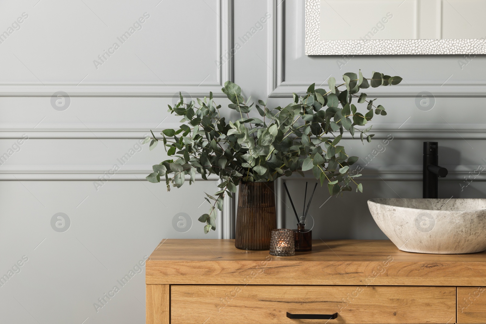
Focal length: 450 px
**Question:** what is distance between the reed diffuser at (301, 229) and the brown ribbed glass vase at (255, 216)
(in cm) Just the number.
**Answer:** 15

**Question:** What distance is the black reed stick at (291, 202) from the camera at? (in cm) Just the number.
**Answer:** 143

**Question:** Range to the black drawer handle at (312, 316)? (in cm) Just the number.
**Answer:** 125

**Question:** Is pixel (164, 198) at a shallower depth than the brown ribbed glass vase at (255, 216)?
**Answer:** no

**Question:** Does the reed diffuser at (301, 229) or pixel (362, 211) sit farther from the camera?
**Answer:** pixel (362, 211)

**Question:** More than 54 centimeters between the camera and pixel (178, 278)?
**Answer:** yes

